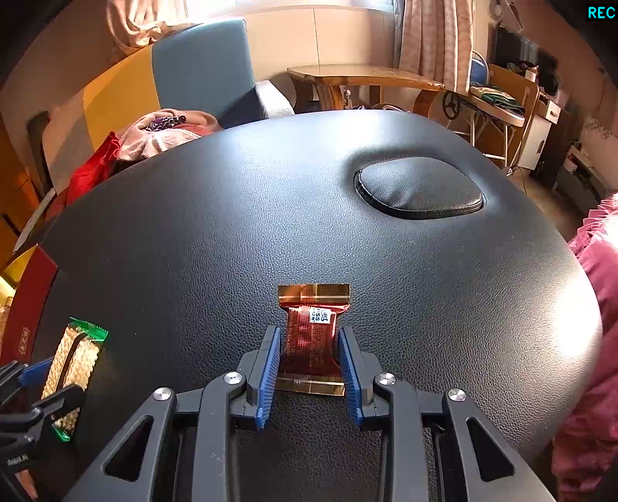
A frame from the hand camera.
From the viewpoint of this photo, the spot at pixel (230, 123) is 0.757 meters away.
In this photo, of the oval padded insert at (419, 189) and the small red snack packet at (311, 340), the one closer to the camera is the small red snack packet.
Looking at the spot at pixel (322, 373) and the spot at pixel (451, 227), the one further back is the spot at pixel (451, 227).
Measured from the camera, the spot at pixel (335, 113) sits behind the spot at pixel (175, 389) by 0.251 meters.
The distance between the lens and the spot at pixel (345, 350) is 0.099 meters.
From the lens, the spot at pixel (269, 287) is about 0.168 meters away.
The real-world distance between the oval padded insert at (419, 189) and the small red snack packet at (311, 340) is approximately 0.199 meters.
